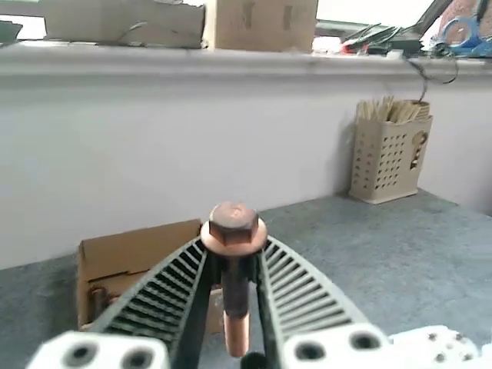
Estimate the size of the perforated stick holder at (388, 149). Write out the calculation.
Actual size ~ 15.7 cm
Edges: (386, 200), (394, 123)
Apparent size = sqrt((394 - 386)**2 + (200 - 123)**2) = 77 px
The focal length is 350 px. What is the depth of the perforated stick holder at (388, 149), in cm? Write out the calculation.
Distance from the camera = focal length * actual size / apparent size = 350 * 15.7 / 77 = 71.4 cm
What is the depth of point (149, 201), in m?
0.53
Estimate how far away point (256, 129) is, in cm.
58.2
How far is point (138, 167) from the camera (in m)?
0.50
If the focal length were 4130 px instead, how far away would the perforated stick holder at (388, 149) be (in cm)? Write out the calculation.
Distance from the camera = focal length * actual size / apparent size = 4130 * 15.7 / 77 = 842.1 cm
